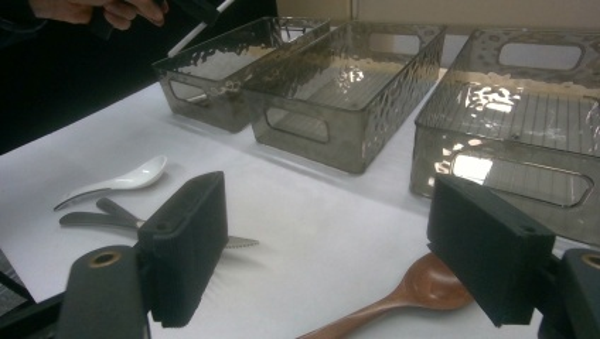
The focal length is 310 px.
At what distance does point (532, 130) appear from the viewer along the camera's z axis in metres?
0.34

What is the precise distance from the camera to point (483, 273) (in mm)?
77

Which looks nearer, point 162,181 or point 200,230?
point 200,230

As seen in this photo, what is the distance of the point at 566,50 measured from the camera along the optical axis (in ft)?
1.31

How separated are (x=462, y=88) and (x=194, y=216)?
1.473 ft

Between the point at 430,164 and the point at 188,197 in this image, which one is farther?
the point at 430,164

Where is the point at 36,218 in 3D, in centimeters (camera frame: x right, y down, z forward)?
(-28.8, 5.3, 33.4)

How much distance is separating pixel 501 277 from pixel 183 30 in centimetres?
79.9

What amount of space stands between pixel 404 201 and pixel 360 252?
71 millimetres

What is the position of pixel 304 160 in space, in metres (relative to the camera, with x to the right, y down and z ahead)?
(0.006, -0.011, 0.350)

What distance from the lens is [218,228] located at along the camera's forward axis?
88 millimetres

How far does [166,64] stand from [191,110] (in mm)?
83

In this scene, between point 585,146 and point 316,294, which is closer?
point 316,294

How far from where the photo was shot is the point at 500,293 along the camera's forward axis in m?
0.07

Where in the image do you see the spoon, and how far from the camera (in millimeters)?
[418,290], 208 millimeters

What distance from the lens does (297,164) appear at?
348mm

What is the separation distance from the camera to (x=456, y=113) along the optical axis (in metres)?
0.39

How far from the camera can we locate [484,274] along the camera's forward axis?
0.08 meters
